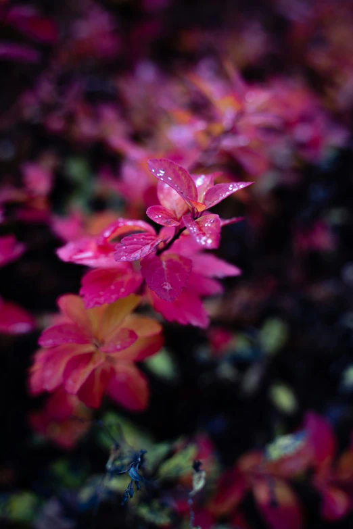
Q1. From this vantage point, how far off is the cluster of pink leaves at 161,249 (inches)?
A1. Approx. 8 inches.

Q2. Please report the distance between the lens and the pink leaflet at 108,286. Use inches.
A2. Approx. 8 inches.

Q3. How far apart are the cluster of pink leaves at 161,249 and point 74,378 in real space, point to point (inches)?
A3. Approx. 3 inches.

